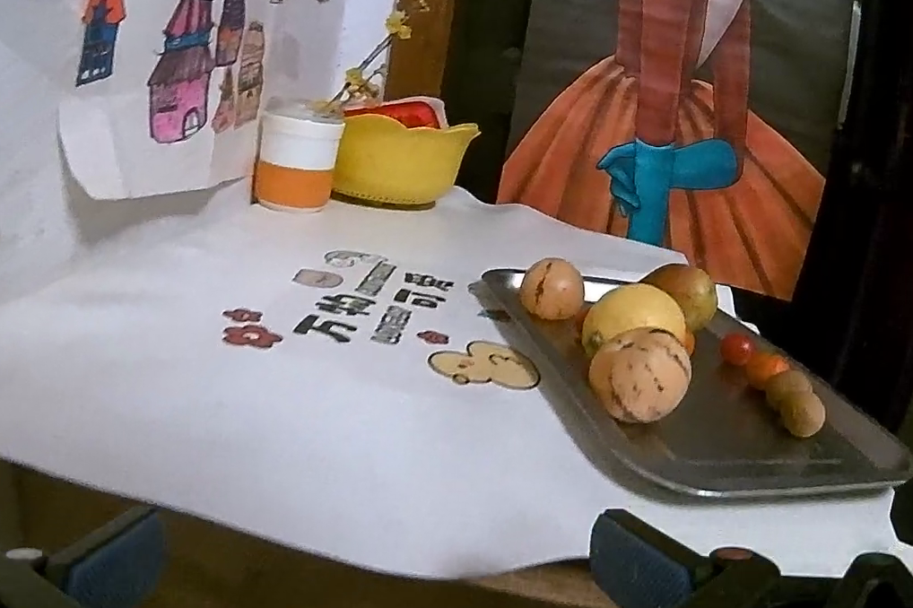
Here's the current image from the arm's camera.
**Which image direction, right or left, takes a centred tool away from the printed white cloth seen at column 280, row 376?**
right

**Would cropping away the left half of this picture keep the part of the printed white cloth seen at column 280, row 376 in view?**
no

